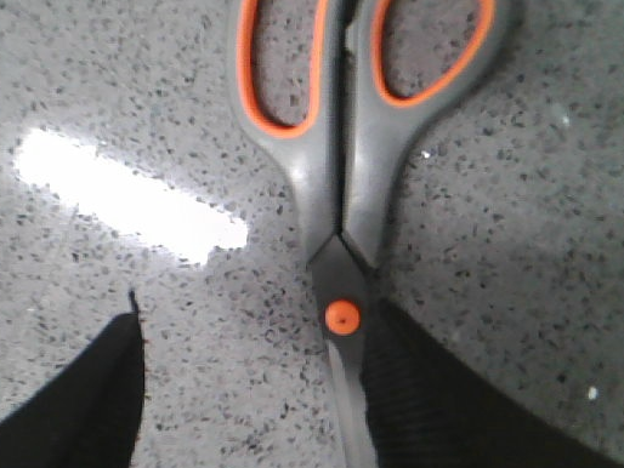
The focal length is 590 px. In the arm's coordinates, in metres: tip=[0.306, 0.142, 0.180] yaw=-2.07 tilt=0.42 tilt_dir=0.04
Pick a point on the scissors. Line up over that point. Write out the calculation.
Scissors: at (366, 133)
Going straight down, the gripper lands at: (307, 292)
Error right in the picture ~ 0.020 m
Error up in the picture ~ 0.047 m
Picture right, in the arm's axes = (cos(yaw), sin(yaw)) = (cos(-2.07), sin(-2.07)) = (-0.479, -0.878)
Picture up, in the arm's axes = (-sin(yaw), cos(yaw)) = (0.878, -0.479)
Move = error right * picture right + error up * picture up = 0.020 * (-0.479, -0.878) + 0.047 * (0.878, -0.479) = (0.032, -0.040) m
New position = tip + move = (0.306, 0.142) + (0.032, -0.040) = (0.338, 0.102) m
Distance to move = sqrt(0.032**2 + (-0.040)**2) = 0.051 m
Lined up already (within 0.02 m)? 0.051 >= 0.02, so no
